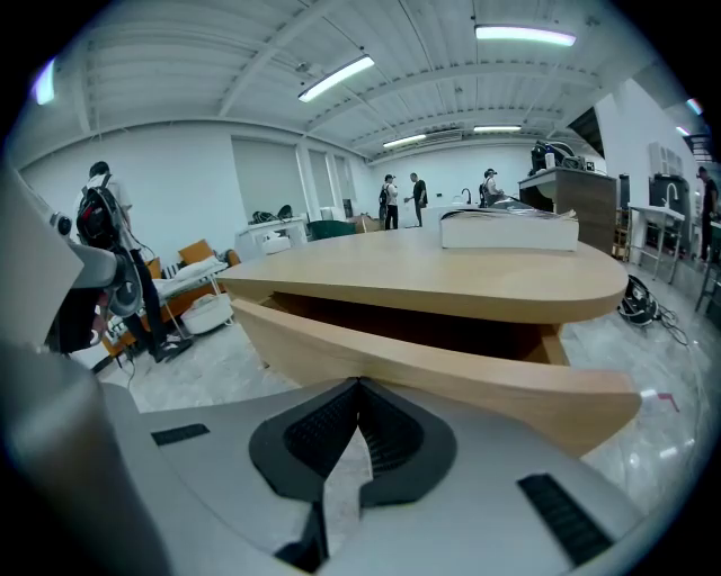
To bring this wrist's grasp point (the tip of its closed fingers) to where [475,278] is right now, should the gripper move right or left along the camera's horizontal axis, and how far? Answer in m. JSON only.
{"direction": "right", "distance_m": 0.086}

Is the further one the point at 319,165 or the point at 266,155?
the point at 319,165

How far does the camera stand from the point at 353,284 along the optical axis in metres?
0.135

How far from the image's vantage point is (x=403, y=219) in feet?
18.213

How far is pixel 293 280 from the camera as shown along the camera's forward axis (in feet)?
0.585

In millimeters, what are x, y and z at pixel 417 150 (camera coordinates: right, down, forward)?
(1721, -4325, 4088)

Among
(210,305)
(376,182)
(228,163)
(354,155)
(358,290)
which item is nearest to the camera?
(358,290)

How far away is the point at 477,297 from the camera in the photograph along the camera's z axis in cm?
8.5

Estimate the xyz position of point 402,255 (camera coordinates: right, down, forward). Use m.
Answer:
(0.049, -0.043, 0.191)

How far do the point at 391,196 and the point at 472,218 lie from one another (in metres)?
4.874

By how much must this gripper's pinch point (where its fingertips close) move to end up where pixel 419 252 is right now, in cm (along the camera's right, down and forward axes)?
(7.8, -10.2, 8.8)

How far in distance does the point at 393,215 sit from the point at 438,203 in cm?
160.0

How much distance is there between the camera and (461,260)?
142 mm

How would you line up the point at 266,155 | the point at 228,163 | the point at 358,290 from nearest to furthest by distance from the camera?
1. the point at 358,290
2. the point at 228,163
3. the point at 266,155

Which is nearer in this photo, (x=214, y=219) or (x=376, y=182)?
(x=214, y=219)

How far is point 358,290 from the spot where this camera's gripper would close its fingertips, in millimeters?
60

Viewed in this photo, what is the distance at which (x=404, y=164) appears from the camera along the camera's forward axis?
4.603 metres

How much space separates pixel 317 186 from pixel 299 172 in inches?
22.17

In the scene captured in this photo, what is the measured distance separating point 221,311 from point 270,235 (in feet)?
2.848

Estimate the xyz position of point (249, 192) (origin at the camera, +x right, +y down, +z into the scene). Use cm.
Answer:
(-189.0, -170.7, 233.9)

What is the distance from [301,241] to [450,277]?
2.722 meters

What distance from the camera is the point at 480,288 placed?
0.090 meters

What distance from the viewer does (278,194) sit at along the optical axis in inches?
111.45

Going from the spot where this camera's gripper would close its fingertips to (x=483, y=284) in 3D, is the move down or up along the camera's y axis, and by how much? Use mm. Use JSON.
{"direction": "up", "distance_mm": 59}

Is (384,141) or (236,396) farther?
(384,141)

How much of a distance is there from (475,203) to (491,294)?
6.028 m

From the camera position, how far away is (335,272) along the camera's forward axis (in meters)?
0.177
